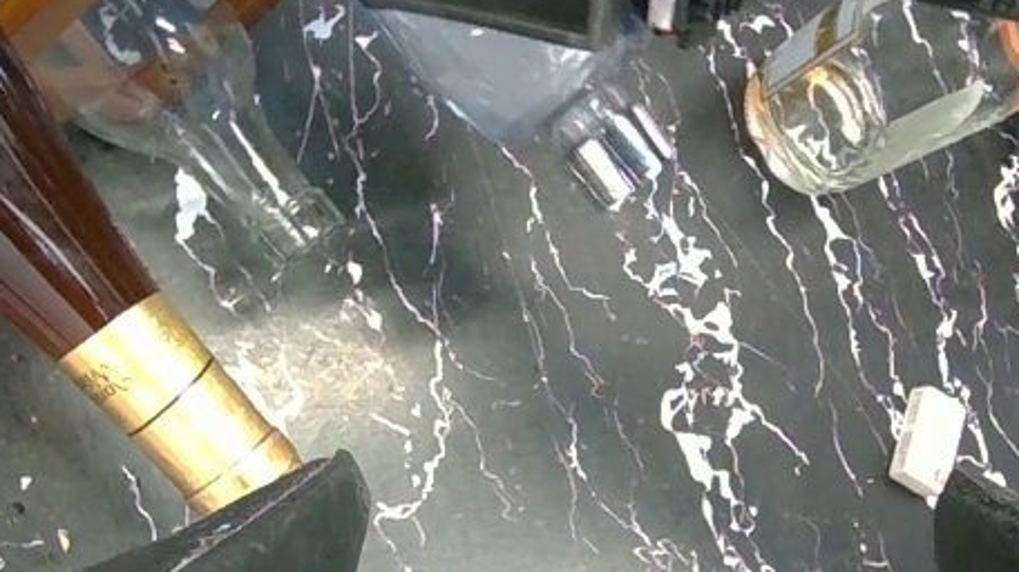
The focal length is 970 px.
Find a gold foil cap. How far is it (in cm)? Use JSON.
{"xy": [141, 367], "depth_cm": 23.6}
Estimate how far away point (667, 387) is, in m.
0.476
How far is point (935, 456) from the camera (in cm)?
53.8
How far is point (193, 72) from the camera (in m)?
0.311
